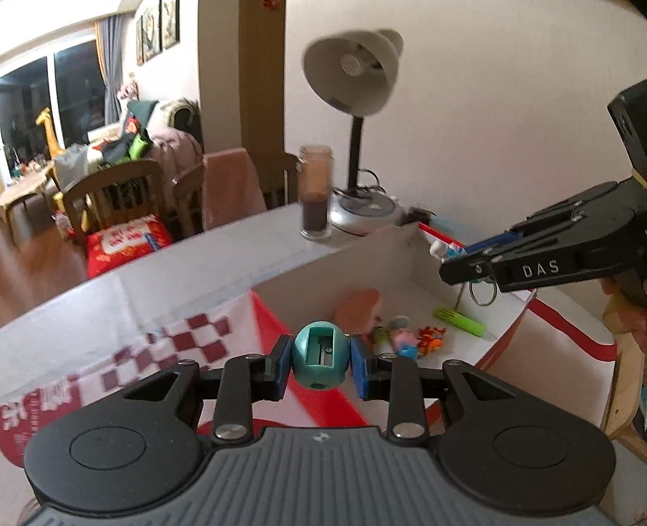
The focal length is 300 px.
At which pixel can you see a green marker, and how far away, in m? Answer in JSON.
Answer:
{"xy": [458, 322], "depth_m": 0.393}

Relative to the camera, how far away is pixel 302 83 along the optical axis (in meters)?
0.91

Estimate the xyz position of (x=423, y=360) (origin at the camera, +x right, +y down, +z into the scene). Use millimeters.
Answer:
(129, 113, 353)

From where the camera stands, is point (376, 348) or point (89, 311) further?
point (89, 311)

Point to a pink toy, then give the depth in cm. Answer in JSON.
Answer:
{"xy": [357, 310], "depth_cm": 39.1}

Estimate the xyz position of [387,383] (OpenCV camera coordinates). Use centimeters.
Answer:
(2.3, 3.9, 9.6)

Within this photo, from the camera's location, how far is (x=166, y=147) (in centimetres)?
151.0

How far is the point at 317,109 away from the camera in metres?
0.91

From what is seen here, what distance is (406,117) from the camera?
68.7 cm

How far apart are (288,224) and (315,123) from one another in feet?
1.72

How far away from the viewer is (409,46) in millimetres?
573

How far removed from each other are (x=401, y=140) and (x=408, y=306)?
1.647 ft

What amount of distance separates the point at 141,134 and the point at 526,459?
83.33 inches

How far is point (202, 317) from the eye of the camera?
1.356 ft

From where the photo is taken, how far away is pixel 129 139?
1.60 meters

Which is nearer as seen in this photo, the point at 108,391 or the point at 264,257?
the point at 108,391

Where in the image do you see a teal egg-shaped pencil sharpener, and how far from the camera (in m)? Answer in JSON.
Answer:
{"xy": [321, 354], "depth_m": 0.125}

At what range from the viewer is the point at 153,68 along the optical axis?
223.9 centimetres

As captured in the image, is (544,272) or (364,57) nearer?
(544,272)

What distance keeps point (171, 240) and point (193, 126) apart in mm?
1131

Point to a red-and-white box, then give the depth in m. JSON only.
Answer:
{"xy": [335, 267], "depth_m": 0.379}
